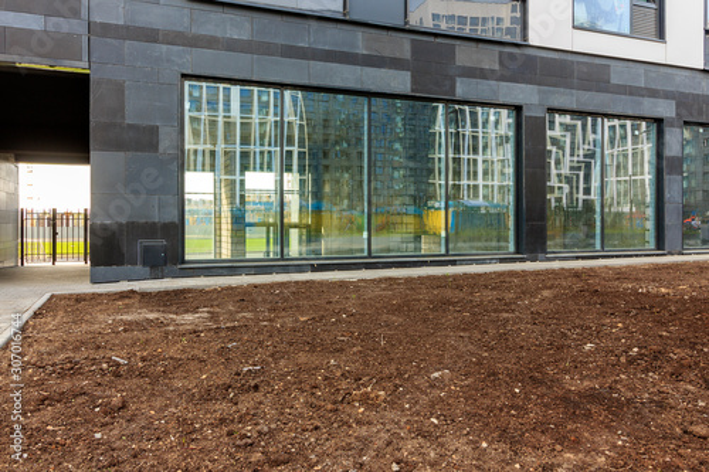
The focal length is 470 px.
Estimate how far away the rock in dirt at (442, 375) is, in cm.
363.5
